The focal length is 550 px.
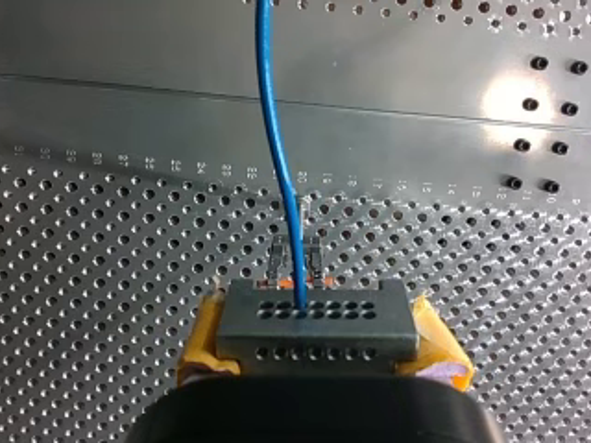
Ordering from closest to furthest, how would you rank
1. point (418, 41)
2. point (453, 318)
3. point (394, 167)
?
point (418, 41) < point (394, 167) < point (453, 318)

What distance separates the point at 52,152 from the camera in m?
0.437

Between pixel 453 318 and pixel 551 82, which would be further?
pixel 453 318

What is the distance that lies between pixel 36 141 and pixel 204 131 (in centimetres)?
12.9

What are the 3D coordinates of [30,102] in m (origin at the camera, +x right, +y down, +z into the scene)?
(-0.199, -0.089, 0.427)

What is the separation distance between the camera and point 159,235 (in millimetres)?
455

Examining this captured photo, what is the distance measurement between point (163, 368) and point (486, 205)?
1.009 feet

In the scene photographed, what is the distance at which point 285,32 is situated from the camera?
1.346 ft

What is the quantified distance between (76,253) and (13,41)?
0.543 feet

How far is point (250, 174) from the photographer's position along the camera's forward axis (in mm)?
440

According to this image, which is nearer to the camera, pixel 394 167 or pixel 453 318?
pixel 394 167

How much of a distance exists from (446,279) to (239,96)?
0.226 metres

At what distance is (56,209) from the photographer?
1.474 ft

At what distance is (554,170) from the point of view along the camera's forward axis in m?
0.436

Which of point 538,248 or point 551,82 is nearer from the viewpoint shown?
point 551,82

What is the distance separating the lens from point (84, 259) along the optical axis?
0.461 metres

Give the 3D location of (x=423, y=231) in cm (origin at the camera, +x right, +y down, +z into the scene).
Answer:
(10.5, 0.8, 45.2)

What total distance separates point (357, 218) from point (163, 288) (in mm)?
172

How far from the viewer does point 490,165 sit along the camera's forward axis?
0.435 m

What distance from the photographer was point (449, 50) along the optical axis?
412mm

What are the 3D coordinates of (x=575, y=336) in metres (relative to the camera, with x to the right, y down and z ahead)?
(0.243, 0.100, 0.476)

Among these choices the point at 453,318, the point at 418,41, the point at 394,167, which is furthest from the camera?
the point at 453,318

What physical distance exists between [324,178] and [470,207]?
120 millimetres
